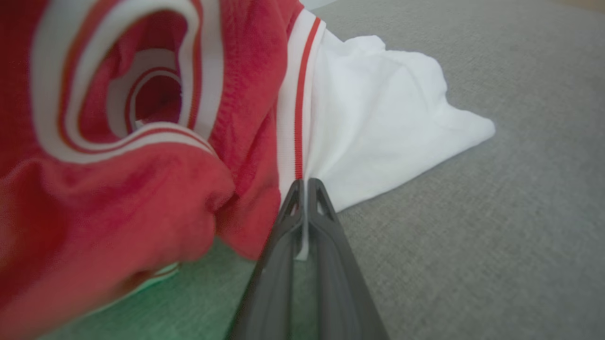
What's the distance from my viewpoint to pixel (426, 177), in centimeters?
10

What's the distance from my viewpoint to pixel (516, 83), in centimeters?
14

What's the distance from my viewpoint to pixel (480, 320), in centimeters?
7

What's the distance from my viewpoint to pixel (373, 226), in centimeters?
9

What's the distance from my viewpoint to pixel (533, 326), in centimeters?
7

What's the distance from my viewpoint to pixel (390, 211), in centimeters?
9

